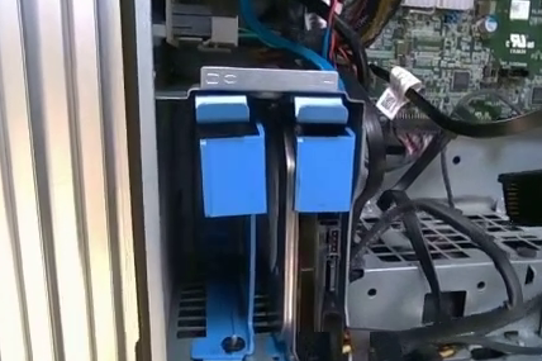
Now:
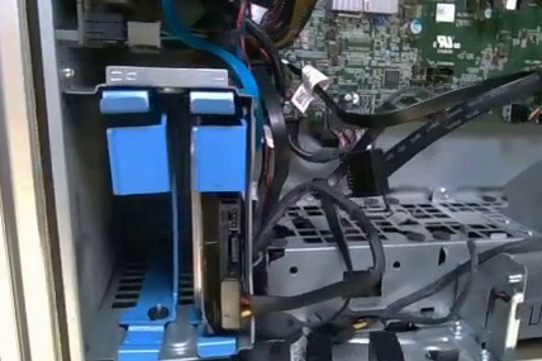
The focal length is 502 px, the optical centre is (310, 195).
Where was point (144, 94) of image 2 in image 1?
[244, 100]
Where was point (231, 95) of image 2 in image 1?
[340, 101]
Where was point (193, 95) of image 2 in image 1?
[298, 101]
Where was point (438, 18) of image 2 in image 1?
[512, 15]
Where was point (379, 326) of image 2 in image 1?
[465, 353]
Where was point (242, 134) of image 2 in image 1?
[350, 146]
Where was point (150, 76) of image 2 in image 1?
[251, 79]
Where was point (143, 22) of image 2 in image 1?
[224, 16]
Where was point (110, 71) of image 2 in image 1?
[206, 73]
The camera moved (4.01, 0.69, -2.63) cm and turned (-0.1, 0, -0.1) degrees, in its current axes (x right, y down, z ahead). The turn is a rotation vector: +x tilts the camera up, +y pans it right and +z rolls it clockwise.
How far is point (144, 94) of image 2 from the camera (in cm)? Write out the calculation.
In image 1: (244, 100)
Lens distortion: small
Corrected for the turn = (244, 100) rotated by (0.1, 0, 0.1) degrees = (244, 99)
Disparity in x = 244 − 144 = 100 px
Pixels from centre = 244 − 310 = -66 px
Depth = (focal length × move right − pixels from centre × move ahead) / disparity = (502 × 4.01 − (-66) × (-2.63)) / 100 = (2013.02 − 173.58) / 100 = 1839.44 / 100 = 18.4 cm
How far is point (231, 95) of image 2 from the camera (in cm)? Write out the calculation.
In image 1: (340, 101)
Lens distortion: small
Corrected for the turn = (340, 101) rotated by (0.1, 0, 0.1) degrees = (340, 100)
Disparity in x = 340 − 231 = 109 px
Pixels from centre = 340 − 310 = 30 px
Depth = (focal length × move right − pixels from centre × move ahead) / disparity = (502 × 4.01 − 30 × (-2.63)) / 109 = (2013.02 − (-78.9)) / 109 = 2091.92 / 109 = 19.2 cm
